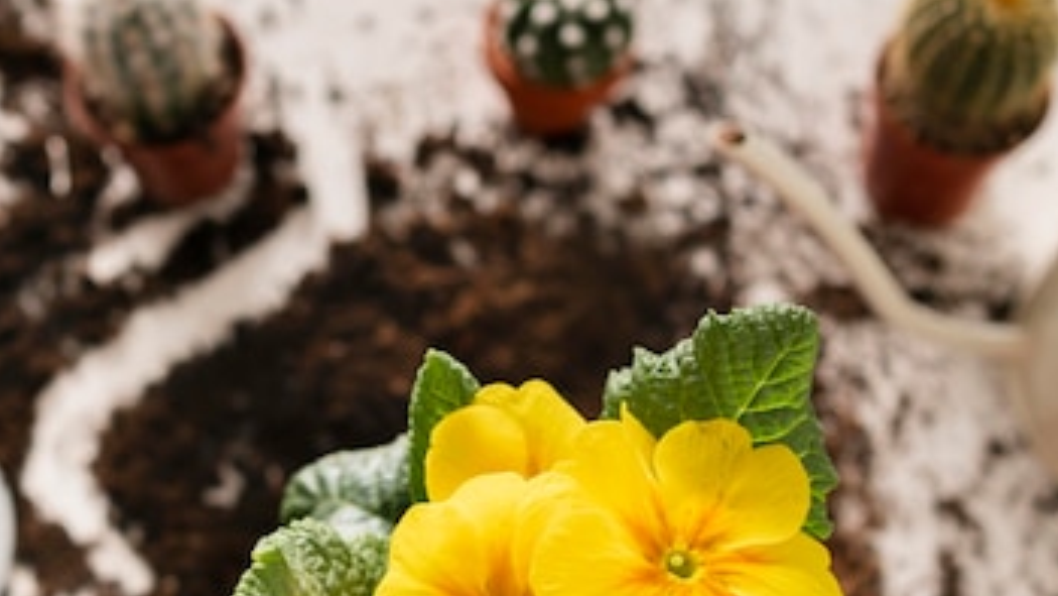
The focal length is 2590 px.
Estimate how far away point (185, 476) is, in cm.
81.5
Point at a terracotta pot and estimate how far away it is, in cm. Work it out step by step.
Pixel: (173, 155)
Endpoints: (71, 122), (243, 146)
Apparent size = sqrt((243 - 71)^2 + (146 - 122)^2) = 174 px
True size ≈ 5.6 cm
Depth = focal length * true size / apparent size = 2590 * 5.6 / 174 = 83.4 cm
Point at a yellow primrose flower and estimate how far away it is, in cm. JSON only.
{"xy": [684, 570], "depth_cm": 53.0}
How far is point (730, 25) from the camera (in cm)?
87.7
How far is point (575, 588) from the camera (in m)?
0.520
